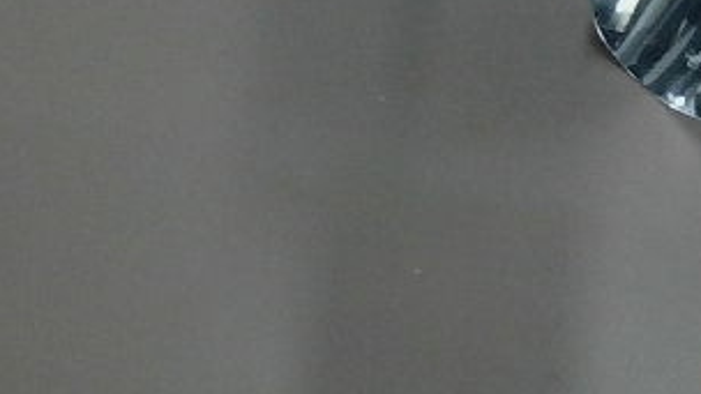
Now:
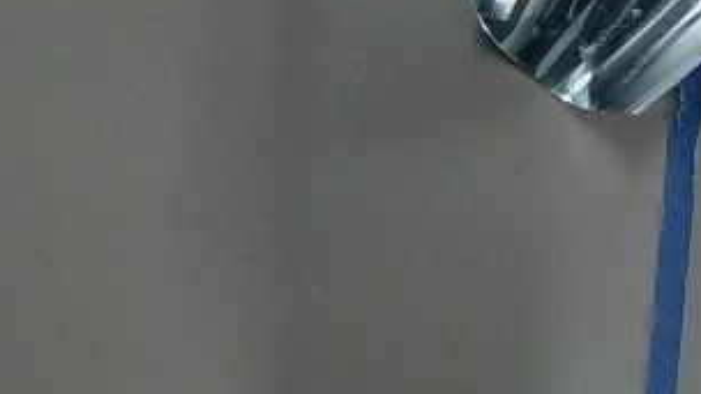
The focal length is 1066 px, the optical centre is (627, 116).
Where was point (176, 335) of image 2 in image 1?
[282, 305]
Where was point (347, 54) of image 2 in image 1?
[462, 47]
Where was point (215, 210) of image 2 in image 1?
[327, 189]
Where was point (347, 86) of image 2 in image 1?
[460, 78]
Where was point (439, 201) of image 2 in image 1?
[541, 195]
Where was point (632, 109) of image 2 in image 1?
out of view
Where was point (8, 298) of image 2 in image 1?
[124, 259]
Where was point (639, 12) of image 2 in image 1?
out of view
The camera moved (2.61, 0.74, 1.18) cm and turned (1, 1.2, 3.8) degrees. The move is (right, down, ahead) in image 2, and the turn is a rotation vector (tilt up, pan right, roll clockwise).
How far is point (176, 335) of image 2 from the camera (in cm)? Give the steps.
Match in image 1: (282, 305)
Lens distortion: small
Corrected for the turn = (282, 305) rotated by (-1, -1.2, -3.8) degrees = (270, 349)
Disparity in x = 270 - 176 = 94 px
Pixels from centre = 270 - 627 = -357 px
Depth = (focal length × move right - pixels from centre × move ahead) / disparity = (1066 × 2.61 - (-357) × 1.18) / 94 = (2782.26 - (-421.26)) / 94 = 3203.52 / 94 = 34.1 cm
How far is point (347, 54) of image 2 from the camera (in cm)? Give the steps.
Match in image 1: (462, 47)
Lens distortion: small
Corrected for the turn = (462, 47) rotated by (-1, -1.2, -3.8) degrees = (436, 77)
Disparity in x = 436 - 347 = 89 px
Pixels from centre = 436 - 627 = -191 px
Depth = (focal length × move right - pixels from centre × move ahead) / disparity = (1066 × 2.61 - (-191) × 1.18) / 89 = (2782.26 - (-225.38)) / 89 = 3007.64 / 89 = 33.8 cm
